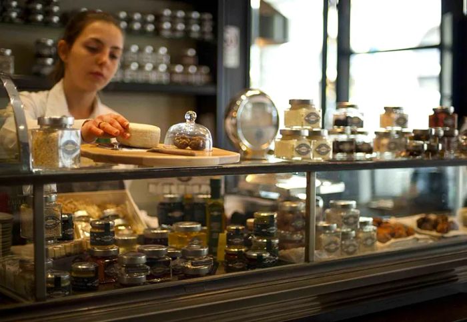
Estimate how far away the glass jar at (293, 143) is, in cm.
194.6
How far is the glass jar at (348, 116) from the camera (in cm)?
215.8
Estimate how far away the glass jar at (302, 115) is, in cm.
205.7
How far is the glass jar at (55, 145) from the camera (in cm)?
147.5
